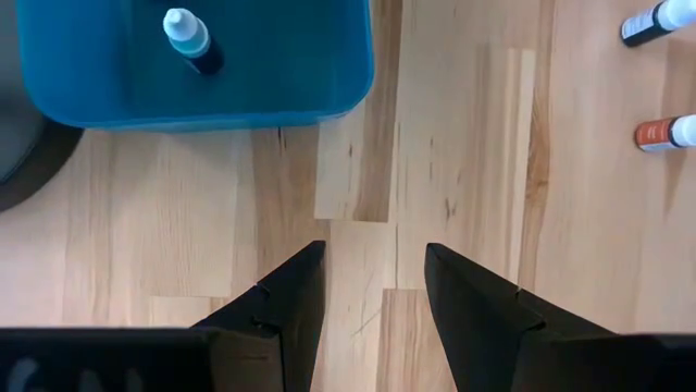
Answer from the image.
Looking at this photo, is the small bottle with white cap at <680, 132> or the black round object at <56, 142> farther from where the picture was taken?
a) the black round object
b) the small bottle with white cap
b)
